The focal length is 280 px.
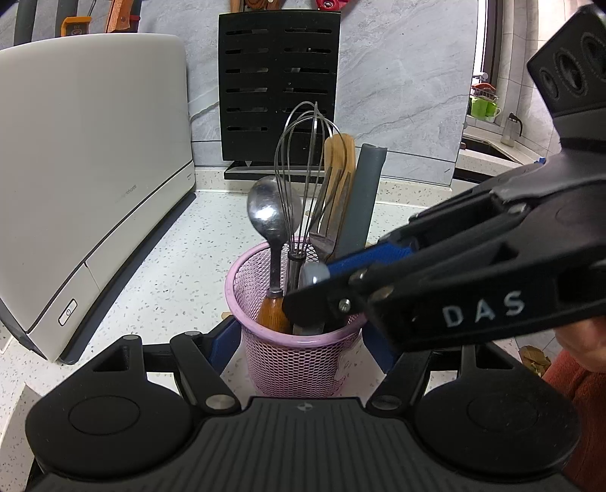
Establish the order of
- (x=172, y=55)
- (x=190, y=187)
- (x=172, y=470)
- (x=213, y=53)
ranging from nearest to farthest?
(x=172, y=470), (x=172, y=55), (x=213, y=53), (x=190, y=187)

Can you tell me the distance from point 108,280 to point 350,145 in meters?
0.27

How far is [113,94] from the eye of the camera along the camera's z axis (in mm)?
202

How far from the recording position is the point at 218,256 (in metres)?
0.33

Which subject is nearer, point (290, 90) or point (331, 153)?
point (331, 153)

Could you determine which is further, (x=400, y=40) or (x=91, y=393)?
(x=400, y=40)

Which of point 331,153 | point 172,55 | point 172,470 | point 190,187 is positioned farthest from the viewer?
point 190,187

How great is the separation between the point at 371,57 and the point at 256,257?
344 mm

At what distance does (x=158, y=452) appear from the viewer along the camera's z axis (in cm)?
3.8

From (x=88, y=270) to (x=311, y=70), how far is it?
346 millimetres

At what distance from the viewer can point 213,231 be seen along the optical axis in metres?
0.37

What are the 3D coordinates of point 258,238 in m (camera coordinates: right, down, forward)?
(-0.057, -0.017, 0.359)

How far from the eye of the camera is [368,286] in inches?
3.75

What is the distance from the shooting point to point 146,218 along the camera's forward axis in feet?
1.05

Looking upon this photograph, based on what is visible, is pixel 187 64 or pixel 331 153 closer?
pixel 331 153

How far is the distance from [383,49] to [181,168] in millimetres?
354

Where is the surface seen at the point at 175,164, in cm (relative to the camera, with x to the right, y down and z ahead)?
(-19.0, -13.1, 37.3)

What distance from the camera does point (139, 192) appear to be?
294 millimetres

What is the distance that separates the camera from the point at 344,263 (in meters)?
0.14

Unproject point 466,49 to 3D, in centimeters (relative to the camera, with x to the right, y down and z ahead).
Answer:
(24.5, -30.5, 28.8)

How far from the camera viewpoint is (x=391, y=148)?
408 millimetres

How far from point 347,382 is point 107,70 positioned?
0.36 metres

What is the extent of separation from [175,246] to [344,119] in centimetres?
30.2
